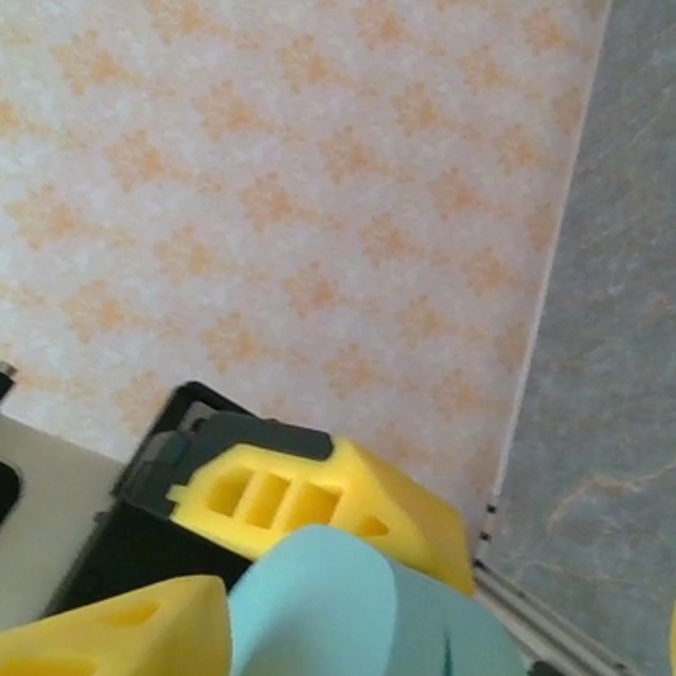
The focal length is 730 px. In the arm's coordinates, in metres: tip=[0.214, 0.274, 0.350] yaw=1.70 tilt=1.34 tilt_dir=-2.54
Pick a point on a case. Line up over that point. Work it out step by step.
Case: at (349, 660)
Going straight down, the gripper lands at: (451, 610)
Error right in the image ≈ -0.004 m
Error up in the image ≈ -0.007 m
Image right, in the arm's axes = (cos(yaw), sin(yaw)) = (cos(1.70), sin(1.70)) = (-0.129, 0.992)
Image up, in the arm's axes = (-sin(yaw), cos(yaw)) = (-0.992, -0.129)
Move = error right × image right + error up × image up = -0.004 × (-0.129, 0.992) + (-0.007) × (-0.992, -0.129) = (0.007, -0.003) m
Target = tip + move = (0.214, 0.274) + (0.007, -0.003) = (0.221, 0.271) m
Distance to move = √(0.007² + (-0.003)²) = 0.008 m
Lined up to begin with (within 0.02 m)? 0.008 < 0.02, so yes
